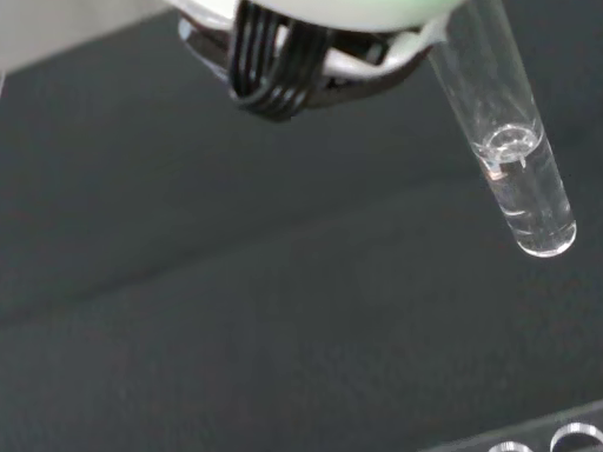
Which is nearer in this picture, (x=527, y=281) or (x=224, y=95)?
(x=527, y=281)

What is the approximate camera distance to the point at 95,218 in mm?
532

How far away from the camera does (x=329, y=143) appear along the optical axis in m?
0.507

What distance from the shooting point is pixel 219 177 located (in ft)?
1.704

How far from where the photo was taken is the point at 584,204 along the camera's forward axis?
1.334 ft

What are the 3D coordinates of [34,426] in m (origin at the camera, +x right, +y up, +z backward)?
(-0.157, -0.118, -0.421)

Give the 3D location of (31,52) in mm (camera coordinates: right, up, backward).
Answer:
(-282, 181, -760)

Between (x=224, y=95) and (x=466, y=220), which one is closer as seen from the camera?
(x=466, y=220)

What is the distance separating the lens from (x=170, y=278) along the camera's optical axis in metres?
0.467

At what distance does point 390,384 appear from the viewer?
369 mm

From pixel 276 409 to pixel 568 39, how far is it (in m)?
0.322

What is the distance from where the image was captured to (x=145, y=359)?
1.405 ft

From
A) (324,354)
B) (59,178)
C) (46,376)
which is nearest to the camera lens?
(324,354)

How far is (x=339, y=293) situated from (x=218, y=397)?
3.57 inches

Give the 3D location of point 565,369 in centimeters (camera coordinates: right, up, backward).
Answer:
(12.7, -6.9, -34.6)

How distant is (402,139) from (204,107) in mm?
178

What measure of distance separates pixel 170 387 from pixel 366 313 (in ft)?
0.395

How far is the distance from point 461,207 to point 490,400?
0.419ft

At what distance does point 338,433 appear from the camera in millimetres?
359

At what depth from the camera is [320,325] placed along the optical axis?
0.406m

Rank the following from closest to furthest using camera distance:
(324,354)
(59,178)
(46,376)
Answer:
(324,354) → (46,376) → (59,178)

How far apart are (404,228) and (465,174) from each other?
5.3cm

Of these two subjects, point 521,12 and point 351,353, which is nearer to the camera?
point 351,353
